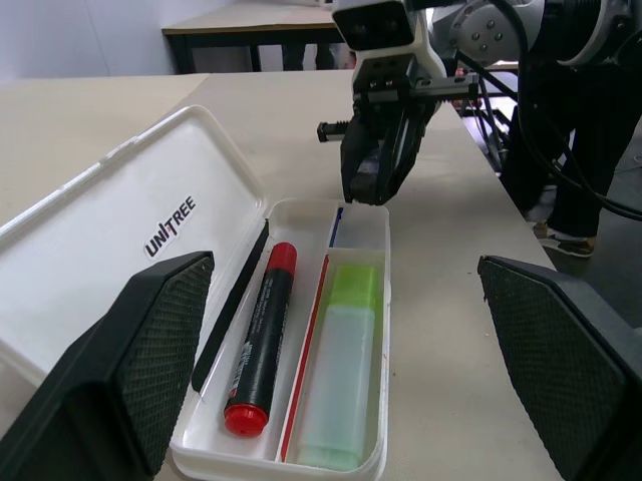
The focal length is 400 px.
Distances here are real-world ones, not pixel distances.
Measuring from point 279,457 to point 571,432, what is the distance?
115 millimetres

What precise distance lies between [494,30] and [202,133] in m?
0.213

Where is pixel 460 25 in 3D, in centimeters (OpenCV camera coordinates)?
(9.9, -15.3, 27.7)

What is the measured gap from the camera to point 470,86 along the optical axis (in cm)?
23.2

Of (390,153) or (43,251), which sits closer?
(43,251)

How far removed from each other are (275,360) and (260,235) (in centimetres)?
9.8

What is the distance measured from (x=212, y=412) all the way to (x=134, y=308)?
4.67 inches

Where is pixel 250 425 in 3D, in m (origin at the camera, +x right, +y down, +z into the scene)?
(-0.028, 0.074, 0.158)

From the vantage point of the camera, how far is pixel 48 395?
5.6cm

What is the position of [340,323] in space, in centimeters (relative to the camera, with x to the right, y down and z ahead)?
(1.0, 4.3, 21.0)

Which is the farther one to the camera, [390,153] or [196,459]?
[390,153]

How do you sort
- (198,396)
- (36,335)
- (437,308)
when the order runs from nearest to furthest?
(36,335) < (198,396) < (437,308)

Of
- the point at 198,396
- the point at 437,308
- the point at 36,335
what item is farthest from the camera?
the point at 437,308

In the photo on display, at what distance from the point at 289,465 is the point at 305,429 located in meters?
0.016

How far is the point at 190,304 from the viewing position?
0.087 metres

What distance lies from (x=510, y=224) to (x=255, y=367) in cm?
20.9

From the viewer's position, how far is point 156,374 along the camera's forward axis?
6.9 centimetres

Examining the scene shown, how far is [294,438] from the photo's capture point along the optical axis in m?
0.158

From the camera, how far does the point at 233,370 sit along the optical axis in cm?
18.6

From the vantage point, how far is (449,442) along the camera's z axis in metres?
0.156

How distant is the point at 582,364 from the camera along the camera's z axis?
0.064 m

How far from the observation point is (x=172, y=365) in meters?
0.076
